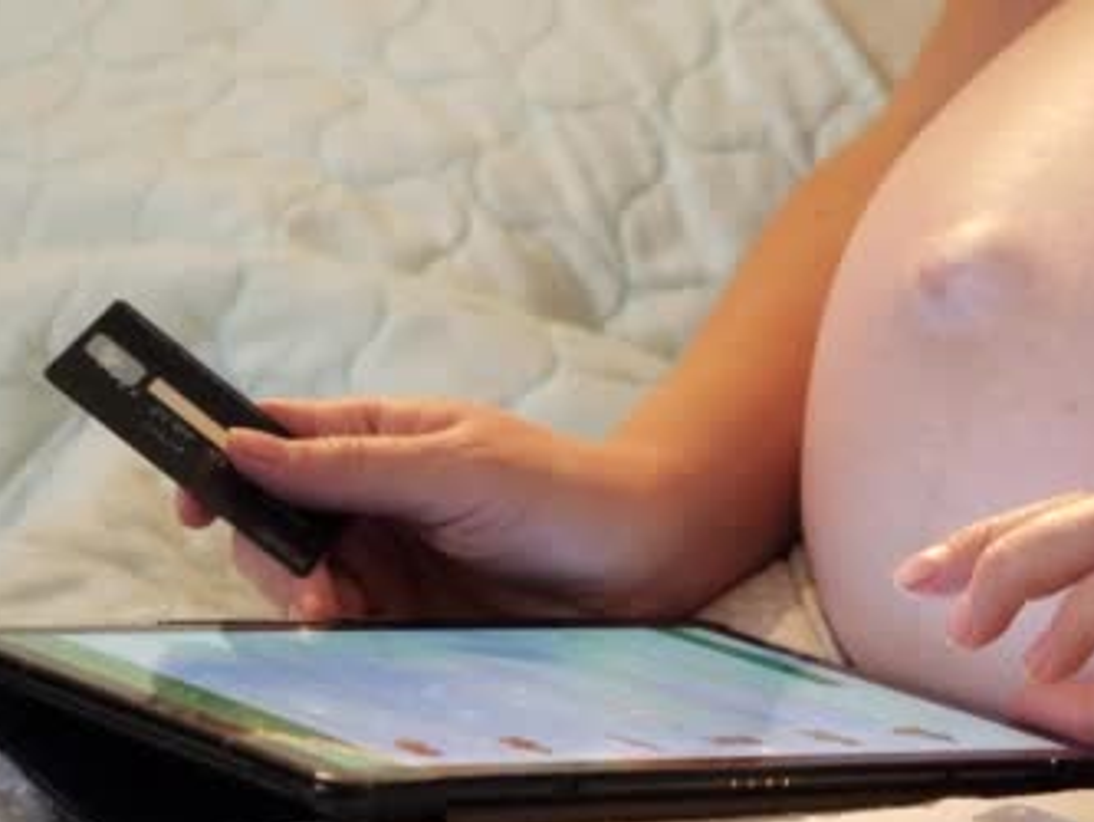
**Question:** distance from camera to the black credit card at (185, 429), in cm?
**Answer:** 88.3 centimeters.

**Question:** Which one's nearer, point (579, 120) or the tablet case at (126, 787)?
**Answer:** The tablet case at (126, 787).

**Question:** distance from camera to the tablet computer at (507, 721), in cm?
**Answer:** 78.9 centimeters.

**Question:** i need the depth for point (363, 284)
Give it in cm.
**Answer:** 113.6 centimeters.

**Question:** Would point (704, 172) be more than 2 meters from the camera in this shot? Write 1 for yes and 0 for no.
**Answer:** 0

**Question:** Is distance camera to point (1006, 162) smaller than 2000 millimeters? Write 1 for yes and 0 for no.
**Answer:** 1

